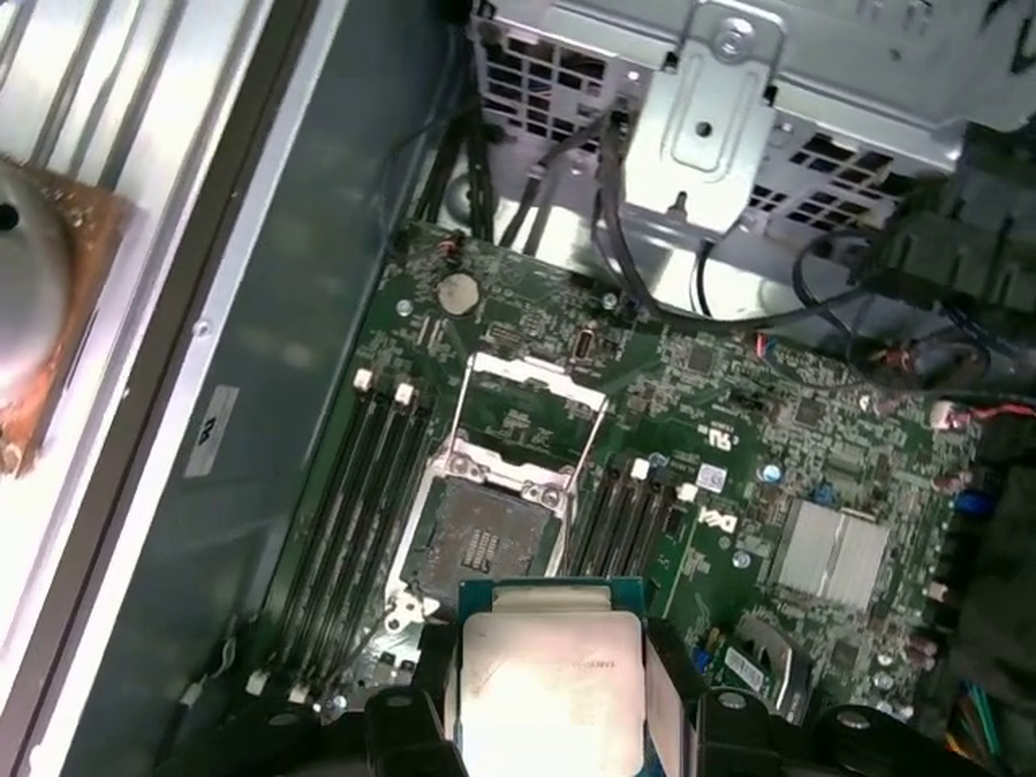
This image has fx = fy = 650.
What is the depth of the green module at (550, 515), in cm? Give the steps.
Actual size ≈ 29.8 cm
Edges: (322, 442), (910, 631)
Size in the image = √((910 − 322)² + (631 − 442)²) = 618 px
Depth = focal length × actual size / size in the image = 650 × 29.8 / 618 = 31.3 cm
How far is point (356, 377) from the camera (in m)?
0.297
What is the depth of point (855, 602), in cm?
29.7
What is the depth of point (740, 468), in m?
0.311
